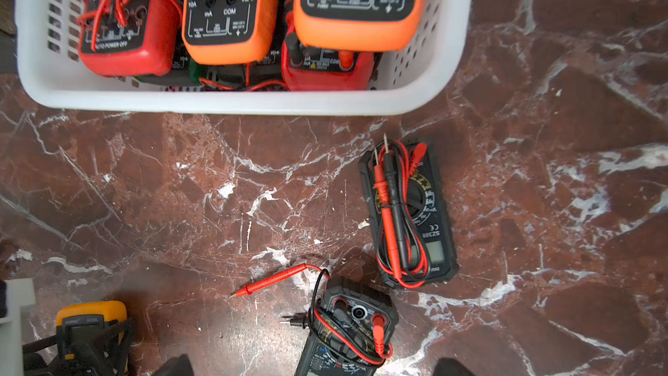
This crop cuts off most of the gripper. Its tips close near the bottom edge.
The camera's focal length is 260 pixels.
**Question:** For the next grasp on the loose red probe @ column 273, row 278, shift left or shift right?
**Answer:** left

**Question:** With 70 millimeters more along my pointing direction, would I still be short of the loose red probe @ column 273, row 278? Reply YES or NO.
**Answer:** YES

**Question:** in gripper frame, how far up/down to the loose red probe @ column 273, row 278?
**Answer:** down by 84 millimeters

